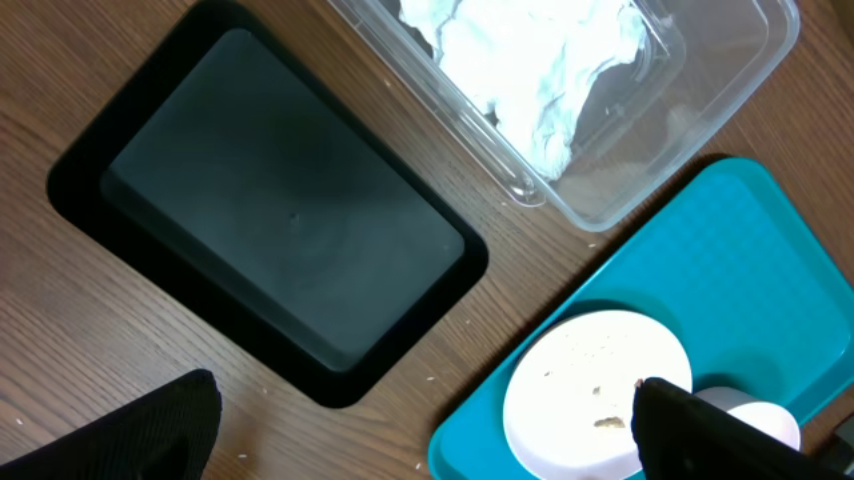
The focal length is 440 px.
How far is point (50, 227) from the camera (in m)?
0.322
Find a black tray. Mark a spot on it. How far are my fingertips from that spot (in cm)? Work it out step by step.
Where the fingertips would meet: at (425, 394), depth ≈ 9.5 cm
Black tray: at (227, 179), depth ≈ 33.3 cm
Ahead = object depth - fingertip depth = 33.3 - 9.5 = 23.8 cm
Right of the fingertips ≈ -15.5 cm
Down from the fingertips ≈ -8.2 cm
Straight-line distance = √(ahead² + right² + down²) = √(23.8² + (-15.5)² + (-8.2)²) = 29.6 cm
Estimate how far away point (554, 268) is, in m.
0.391
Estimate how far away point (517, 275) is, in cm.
38.7
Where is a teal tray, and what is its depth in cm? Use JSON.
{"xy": [725, 271], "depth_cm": 41.5}
